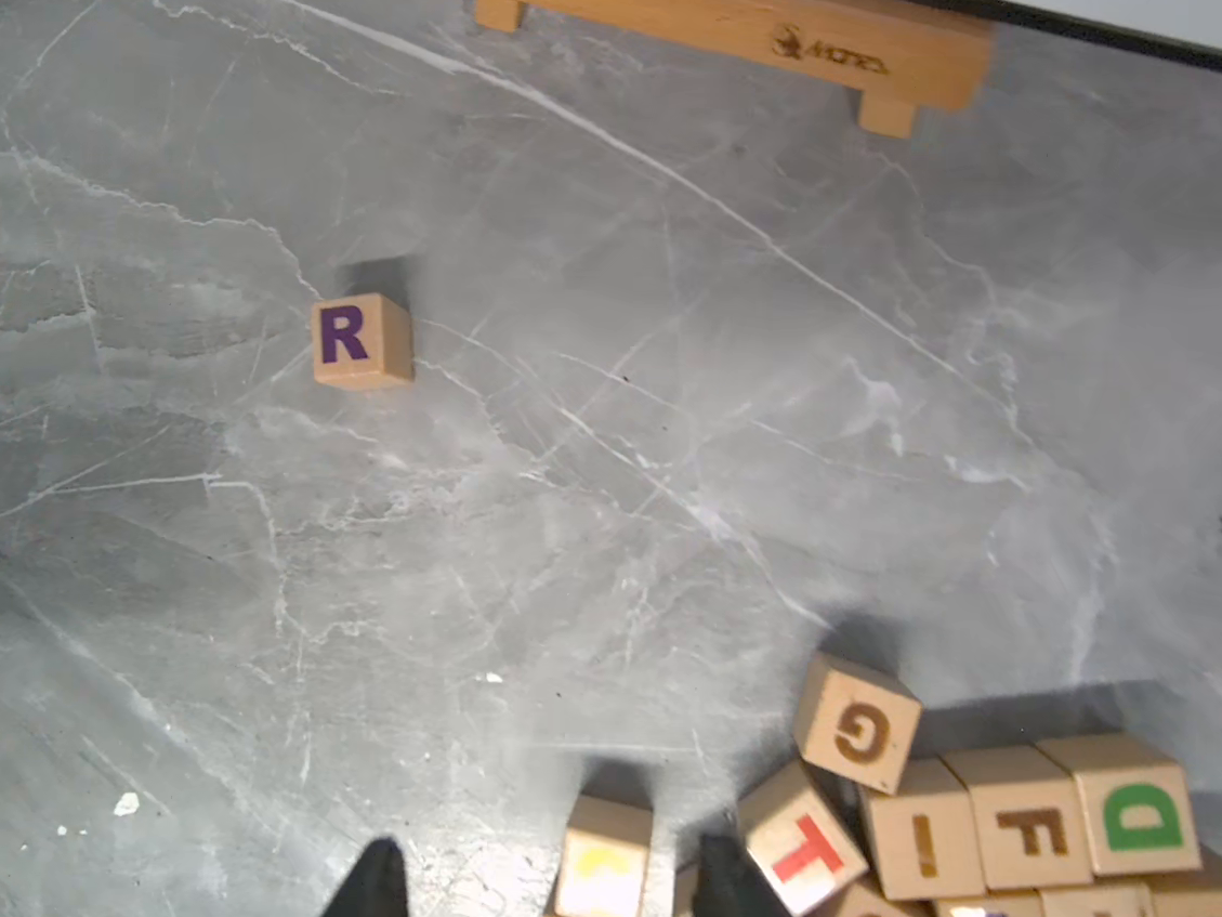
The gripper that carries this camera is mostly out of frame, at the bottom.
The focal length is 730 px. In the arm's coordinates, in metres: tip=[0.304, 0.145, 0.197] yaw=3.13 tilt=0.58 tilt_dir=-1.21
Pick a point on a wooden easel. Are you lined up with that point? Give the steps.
Wooden easel: pixel (910, 54)
Spot straight below the gripper: (644, 646)
Error right in the image ≈ 0.083 m
Error up in the image ≈ 0.171 m
Image right, in the arm's axes = (cos(yaw), sin(yaw)) = (cos(3.13), sin(3.13)) = (-1.000, 0.012)
Image up, in the arm's axes = (-sin(yaw), cos(yaw)) = (-0.012, -1.000)
Move = error right * image right + error up * image up = 0.083 * (-1.000, 0.012) + 0.171 * (-0.012, -1.000) = (-0.085, -0.170) m
Target = tip + move = (0.304, 0.145) + (-0.085, -0.170) = (0.219, -0.025) m
Length of the move = sqrt((-0.085)^2 + (-0.170)^2) = 0.190 m
Lined up (within 0.02 m)? 0.190 >= 0.02, so no
